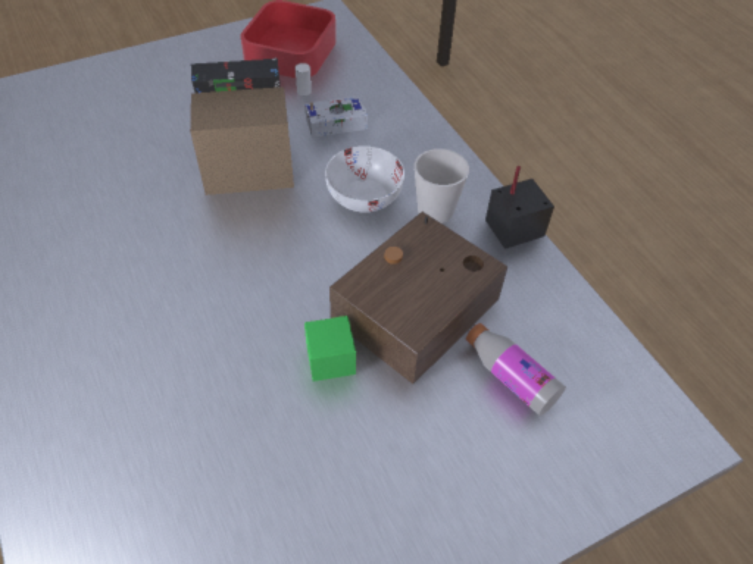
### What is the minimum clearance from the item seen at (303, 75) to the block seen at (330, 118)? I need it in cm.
6.0

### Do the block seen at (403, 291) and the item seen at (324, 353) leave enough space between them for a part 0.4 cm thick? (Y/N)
Y

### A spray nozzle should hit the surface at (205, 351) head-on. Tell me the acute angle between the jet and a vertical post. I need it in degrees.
0

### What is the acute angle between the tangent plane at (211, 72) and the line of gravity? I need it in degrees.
72

